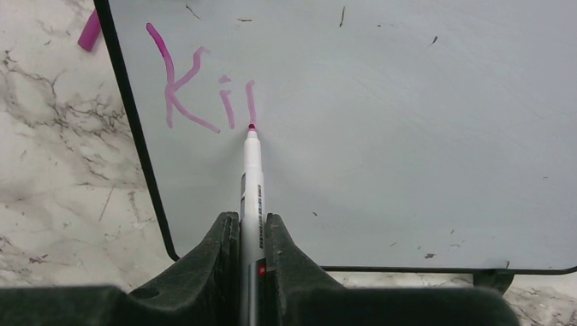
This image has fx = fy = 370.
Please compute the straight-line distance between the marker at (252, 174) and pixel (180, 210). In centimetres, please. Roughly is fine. 9
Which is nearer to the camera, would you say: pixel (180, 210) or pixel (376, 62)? pixel (376, 62)
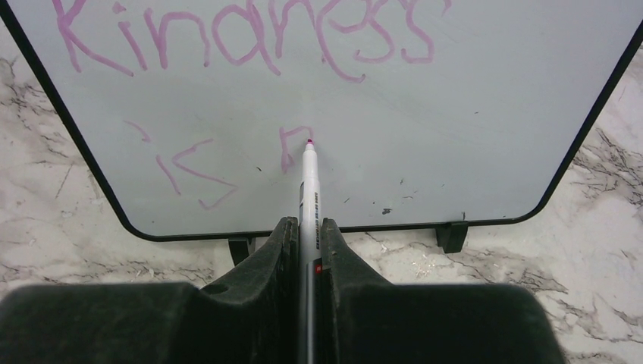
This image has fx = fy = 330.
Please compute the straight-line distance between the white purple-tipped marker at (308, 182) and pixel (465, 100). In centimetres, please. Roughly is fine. 10
